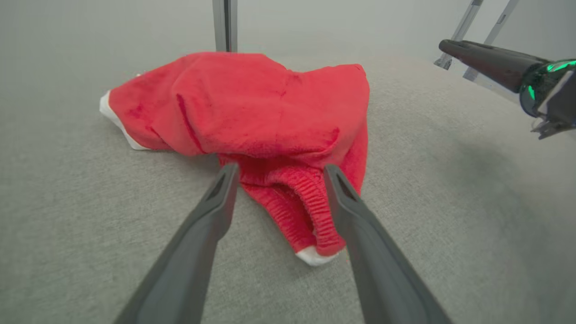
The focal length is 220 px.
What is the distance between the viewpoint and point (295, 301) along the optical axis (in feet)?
0.450

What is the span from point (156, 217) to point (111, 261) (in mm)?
35

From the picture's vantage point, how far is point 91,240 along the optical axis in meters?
0.139

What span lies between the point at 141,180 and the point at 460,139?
347 millimetres

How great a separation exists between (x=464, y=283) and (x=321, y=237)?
119 millimetres

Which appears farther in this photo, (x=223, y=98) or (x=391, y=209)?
(x=391, y=209)

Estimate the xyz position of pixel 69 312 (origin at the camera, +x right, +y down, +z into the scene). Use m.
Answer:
(-0.117, 0.081, 0.113)

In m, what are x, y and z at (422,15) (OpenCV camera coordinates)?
(0.525, -0.572, 0.831)

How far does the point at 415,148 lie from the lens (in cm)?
24.6

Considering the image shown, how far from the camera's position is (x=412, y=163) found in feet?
0.748

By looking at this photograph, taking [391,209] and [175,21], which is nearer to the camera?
[391,209]

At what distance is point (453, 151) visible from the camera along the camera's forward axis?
0.254 metres

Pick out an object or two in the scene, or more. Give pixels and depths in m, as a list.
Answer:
- garment [251, 117]: 0.144 m

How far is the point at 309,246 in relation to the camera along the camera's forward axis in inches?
5.35

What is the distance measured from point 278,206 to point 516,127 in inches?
15.55

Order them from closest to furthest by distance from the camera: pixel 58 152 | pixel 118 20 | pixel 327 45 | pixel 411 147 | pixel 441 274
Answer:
1. pixel 441 274
2. pixel 58 152
3. pixel 411 147
4. pixel 118 20
5. pixel 327 45

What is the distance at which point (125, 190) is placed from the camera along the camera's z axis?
0.165 m

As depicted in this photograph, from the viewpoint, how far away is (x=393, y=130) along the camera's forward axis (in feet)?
0.860
